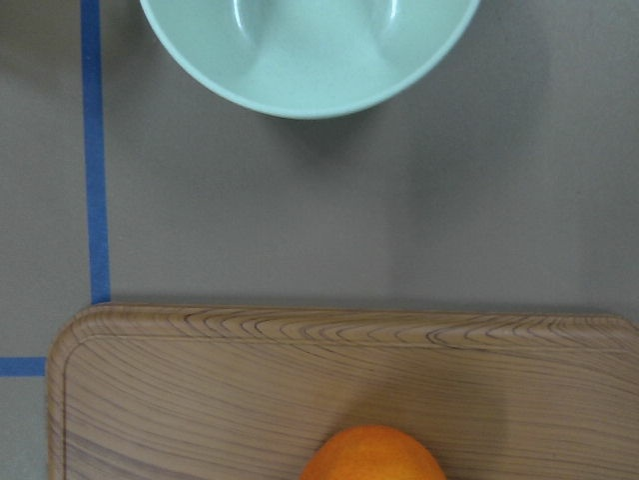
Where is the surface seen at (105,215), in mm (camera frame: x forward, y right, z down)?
(209, -96, -12)

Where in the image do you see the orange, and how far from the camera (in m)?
(370, 456), 0.166 m

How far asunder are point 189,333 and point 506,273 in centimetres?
13.8

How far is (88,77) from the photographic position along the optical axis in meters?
0.205

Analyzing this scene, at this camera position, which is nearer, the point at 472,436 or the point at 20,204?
the point at 472,436

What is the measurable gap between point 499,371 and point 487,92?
0.117 m

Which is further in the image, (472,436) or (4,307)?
(4,307)

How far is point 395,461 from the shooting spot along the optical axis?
16.5 centimetres

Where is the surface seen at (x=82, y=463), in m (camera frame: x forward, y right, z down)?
(0.200, -0.103, 0.095)

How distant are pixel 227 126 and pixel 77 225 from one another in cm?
8.1

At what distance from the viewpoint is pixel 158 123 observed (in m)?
0.206

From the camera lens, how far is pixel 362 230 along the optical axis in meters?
0.203

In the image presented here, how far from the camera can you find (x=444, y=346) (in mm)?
189

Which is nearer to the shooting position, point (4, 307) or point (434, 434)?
point (434, 434)

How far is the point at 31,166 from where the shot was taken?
0.688 ft

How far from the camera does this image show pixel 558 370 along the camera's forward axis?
0.616 ft

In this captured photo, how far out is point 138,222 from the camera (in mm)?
208

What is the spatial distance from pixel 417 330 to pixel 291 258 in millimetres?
62
